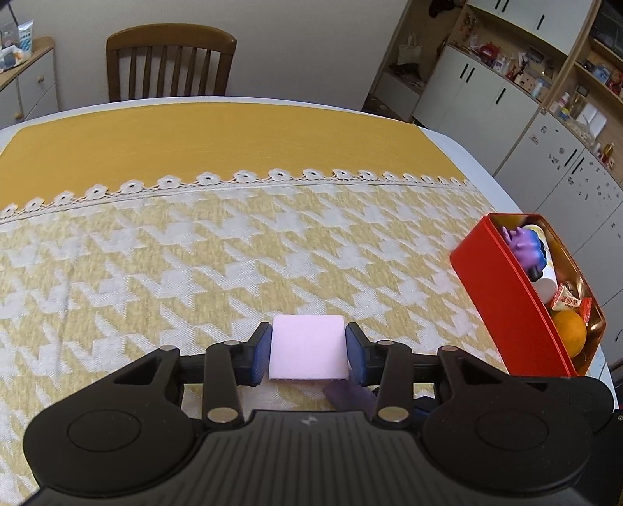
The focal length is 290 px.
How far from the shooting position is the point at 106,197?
0.199m

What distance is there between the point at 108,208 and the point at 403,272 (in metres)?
0.253

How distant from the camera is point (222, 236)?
0.689ft

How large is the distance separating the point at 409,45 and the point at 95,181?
3.080 m

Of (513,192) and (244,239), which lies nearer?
(244,239)

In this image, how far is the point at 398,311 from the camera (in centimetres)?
21.4

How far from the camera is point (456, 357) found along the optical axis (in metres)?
0.083

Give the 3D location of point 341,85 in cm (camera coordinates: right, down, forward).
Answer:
(13.9, -73.4, 106.8)

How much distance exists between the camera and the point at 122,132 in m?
0.254

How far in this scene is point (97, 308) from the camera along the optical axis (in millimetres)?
148

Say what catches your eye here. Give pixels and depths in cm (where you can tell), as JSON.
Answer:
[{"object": "orange", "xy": [571, 337]}, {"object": "red wrapper", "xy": [571, 302]}, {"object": "purple toy", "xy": [526, 245], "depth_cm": 21.1}, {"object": "pink block", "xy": [308, 346], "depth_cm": 14.0}, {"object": "white cup", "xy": [547, 284], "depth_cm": 23.3}]

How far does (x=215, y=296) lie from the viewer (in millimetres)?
179

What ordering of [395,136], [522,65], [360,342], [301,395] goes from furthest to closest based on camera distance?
1. [522,65]
2. [395,136]
3. [301,395]
4. [360,342]

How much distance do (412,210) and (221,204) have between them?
19.7 centimetres

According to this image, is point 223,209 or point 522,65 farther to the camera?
point 522,65

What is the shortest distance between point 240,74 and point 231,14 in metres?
0.243

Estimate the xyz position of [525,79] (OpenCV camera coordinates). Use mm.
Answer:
(1600, -1334, 1383)

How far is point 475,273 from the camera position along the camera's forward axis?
241 millimetres
